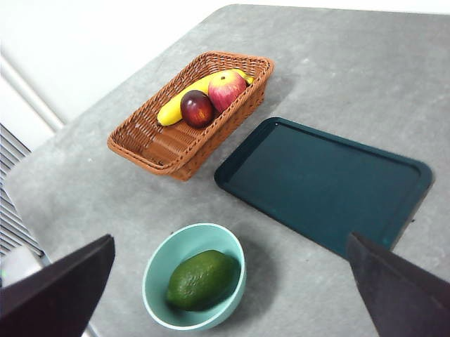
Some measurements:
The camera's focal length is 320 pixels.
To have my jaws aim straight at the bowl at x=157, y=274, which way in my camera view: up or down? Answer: down
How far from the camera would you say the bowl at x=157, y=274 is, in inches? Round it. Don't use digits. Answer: fifteen inches
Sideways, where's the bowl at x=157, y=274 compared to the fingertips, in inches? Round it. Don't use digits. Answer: left by three inches
